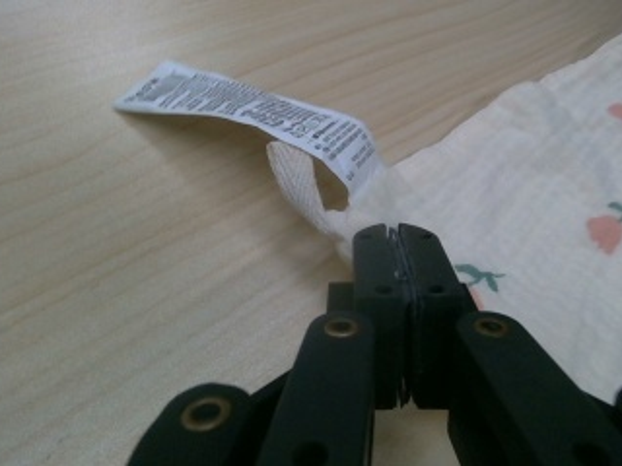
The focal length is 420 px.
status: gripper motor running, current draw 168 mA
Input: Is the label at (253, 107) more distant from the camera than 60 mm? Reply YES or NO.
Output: YES
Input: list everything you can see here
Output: Black gripper, patterned white cloth, fabric loop, white printed label, and a light wood-look surface.
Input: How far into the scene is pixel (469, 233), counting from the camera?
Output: About 126 mm
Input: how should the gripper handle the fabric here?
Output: Pinch it gently by a corner and lift slowly so it doesn't snag or slip.
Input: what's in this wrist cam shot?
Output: A black gripper is at the corner of a white cloth with a printed pattern, which has a fabric loop and a white label and lies on a light wood-look surface.
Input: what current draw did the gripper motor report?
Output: The gripper motor reported 168 mA.
